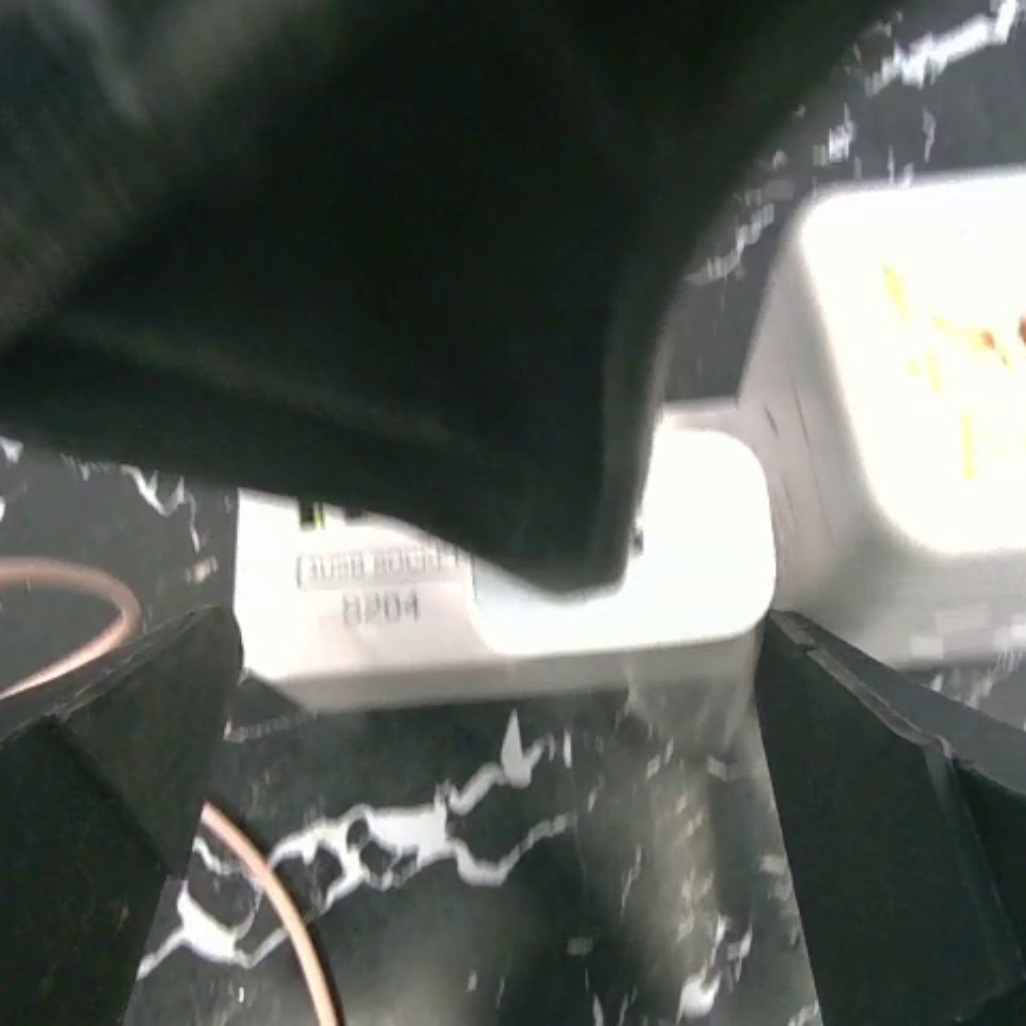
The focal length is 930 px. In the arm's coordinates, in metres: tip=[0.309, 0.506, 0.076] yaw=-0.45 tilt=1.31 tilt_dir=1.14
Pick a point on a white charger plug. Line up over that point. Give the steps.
White charger plug: pixel (381, 620)
Spot straight below the gripper: (489, 631)
Offset right in the image ≈ -0.023 m
Offset up in the image ≈ 0.010 m
Image right, in the arm's axes = (cos(yaw), sin(yaw)) = (cos(-0.45), sin(-0.45)) = (0.900, -0.435)
Image up, in the arm's axes = (-sin(yaw), cos(yaw)) = (0.435, 0.900)
Move = offset right · image right + offset up · image up = -0.023 · (0.900, -0.435) + 0.010 · (0.435, 0.900) = (-0.016, 0.019) m
Target = tip + move = (0.309, 0.506) + (-0.016, 0.019) = (0.293, 0.525) m
Distance to move = √((-0.016)² + 0.019²) = 0.025 m
Lined up before moving (within 0.02 m)? 0.025 ≥ 0.02, so no
